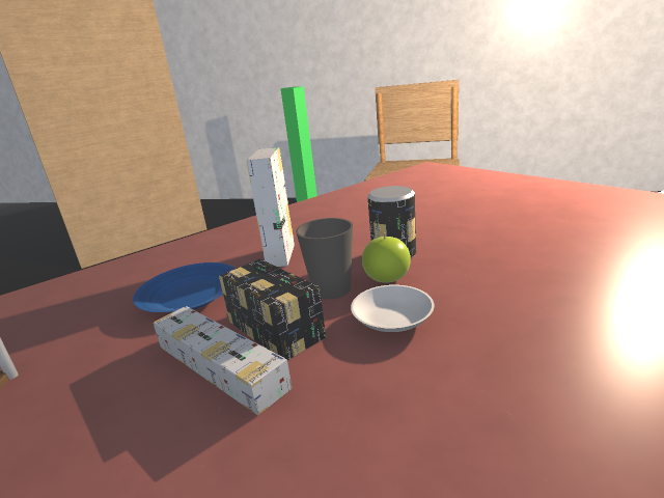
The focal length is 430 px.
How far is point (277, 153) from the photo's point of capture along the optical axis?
0.711 metres

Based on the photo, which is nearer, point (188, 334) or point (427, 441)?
point (427, 441)

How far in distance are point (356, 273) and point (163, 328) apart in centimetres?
29.5

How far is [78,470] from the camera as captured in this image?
0.379 meters

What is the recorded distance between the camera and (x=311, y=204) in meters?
1.029

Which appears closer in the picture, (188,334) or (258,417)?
(258,417)

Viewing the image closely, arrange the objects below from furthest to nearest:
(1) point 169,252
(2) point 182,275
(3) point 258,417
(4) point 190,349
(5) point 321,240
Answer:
(1) point 169,252, (2) point 182,275, (5) point 321,240, (4) point 190,349, (3) point 258,417

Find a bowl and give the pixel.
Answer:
(392, 307)

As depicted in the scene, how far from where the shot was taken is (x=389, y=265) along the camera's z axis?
598mm

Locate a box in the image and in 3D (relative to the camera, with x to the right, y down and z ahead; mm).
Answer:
(271,205), at (-97, -69, 683)

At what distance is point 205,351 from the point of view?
0.458m

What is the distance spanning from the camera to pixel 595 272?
0.600m

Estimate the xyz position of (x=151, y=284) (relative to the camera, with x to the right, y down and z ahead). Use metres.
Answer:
(-0.284, 0.057, 0.677)

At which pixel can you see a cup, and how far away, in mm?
(328, 254), 570 mm

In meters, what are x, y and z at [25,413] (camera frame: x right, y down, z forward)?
(-0.326, 0.175, 0.455)

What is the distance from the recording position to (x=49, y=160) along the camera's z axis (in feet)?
7.801

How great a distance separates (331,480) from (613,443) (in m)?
0.231

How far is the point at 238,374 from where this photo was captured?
0.417m

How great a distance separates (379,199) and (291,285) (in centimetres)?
22.7

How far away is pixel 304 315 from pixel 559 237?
0.481m
